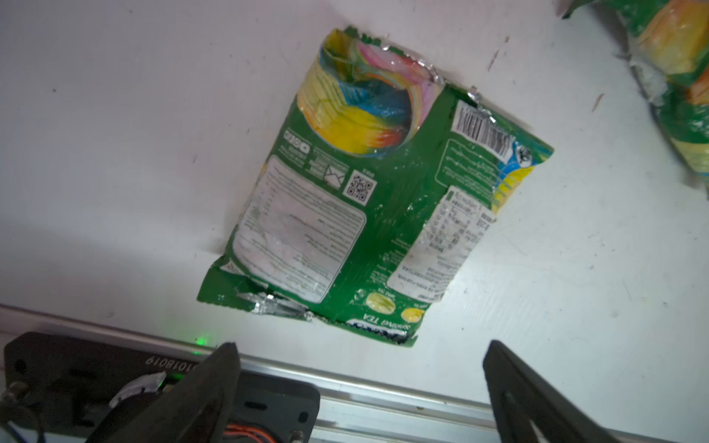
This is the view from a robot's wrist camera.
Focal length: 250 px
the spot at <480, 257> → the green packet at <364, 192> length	100 mm
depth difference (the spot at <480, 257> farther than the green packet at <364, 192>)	50 mm
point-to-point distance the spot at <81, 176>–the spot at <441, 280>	206 mm
